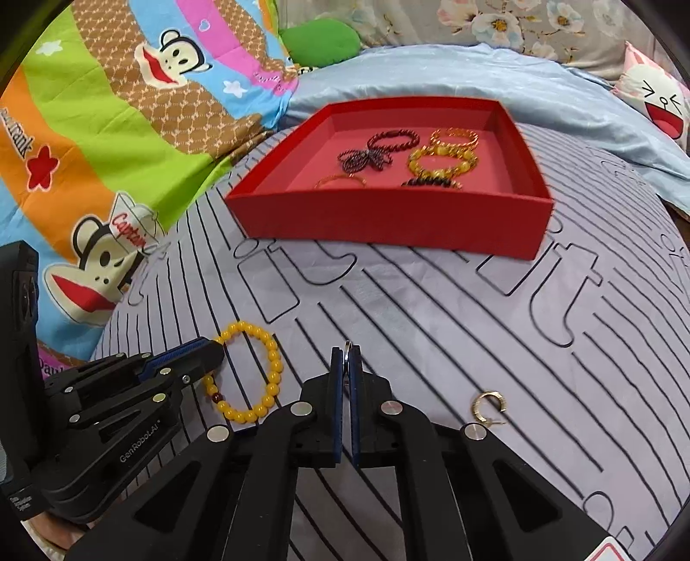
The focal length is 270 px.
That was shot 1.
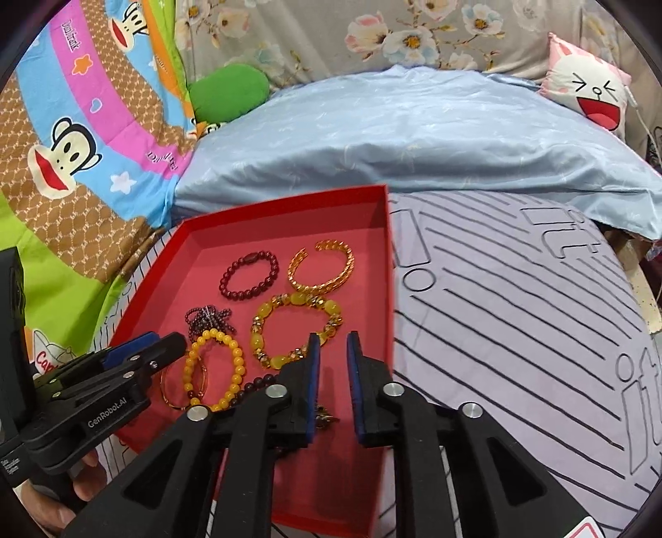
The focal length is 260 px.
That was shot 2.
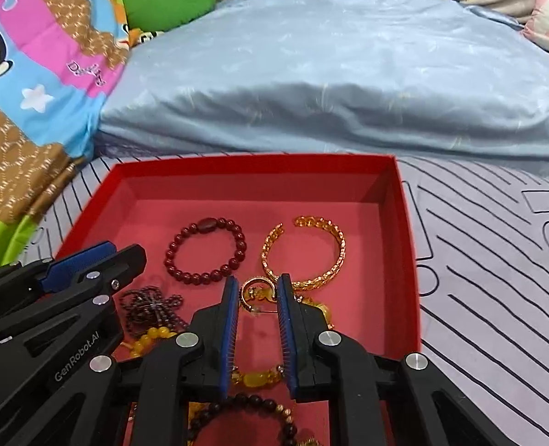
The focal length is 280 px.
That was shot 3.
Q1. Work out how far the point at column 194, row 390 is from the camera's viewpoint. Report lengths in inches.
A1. 2.6 inches.

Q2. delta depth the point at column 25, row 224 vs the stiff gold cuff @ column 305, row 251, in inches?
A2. 3.2 inches.

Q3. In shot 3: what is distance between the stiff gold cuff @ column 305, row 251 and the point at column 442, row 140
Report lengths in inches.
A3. 9.5 inches.

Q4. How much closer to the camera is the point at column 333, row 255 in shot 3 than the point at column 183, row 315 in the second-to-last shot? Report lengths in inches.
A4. 1.5 inches.

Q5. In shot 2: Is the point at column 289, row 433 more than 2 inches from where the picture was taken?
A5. Yes.

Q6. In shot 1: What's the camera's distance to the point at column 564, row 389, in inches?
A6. 4.0 inches.

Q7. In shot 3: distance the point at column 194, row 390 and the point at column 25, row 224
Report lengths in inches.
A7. 15.3 inches.

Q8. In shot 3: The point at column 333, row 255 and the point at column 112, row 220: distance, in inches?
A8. 7.6 inches.

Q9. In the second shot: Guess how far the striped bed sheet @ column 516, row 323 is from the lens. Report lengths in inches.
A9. 5.8 inches.

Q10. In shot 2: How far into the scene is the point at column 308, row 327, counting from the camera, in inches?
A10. 7.5 inches.

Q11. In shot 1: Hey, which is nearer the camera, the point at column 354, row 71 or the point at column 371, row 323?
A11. The point at column 371, row 323.

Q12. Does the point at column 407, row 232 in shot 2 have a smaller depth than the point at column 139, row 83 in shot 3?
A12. Yes.

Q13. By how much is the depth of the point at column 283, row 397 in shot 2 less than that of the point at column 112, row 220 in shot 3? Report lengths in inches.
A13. 6.2 inches.

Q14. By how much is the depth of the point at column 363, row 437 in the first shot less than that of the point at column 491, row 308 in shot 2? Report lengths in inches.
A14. 3.6 inches.

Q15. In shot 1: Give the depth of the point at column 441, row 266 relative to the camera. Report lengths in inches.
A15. 6.6 inches.

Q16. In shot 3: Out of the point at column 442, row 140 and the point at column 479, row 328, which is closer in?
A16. The point at column 479, row 328.

